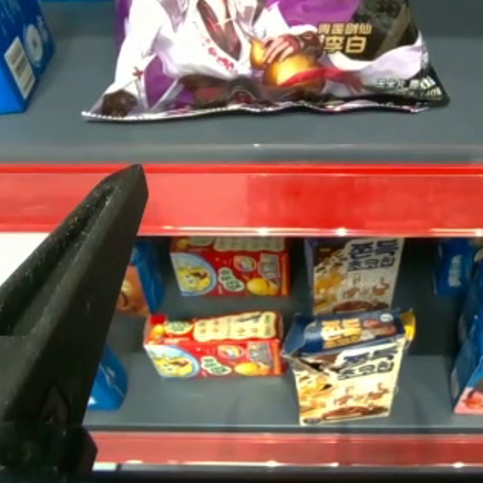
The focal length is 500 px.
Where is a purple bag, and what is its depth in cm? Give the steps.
Pixel: (264, 23)
Edges: (123, 26), (416, 26)
Size in pixels = 416 - 123 = 293 px
True size ≈ 14.6 cm
Depth = focal length · true size / size in pixels = 500 · 14.6 / 293 = 24.9 cm
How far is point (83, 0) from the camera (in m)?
0.377
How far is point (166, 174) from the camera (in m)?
0.258
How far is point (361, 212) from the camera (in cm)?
26.4
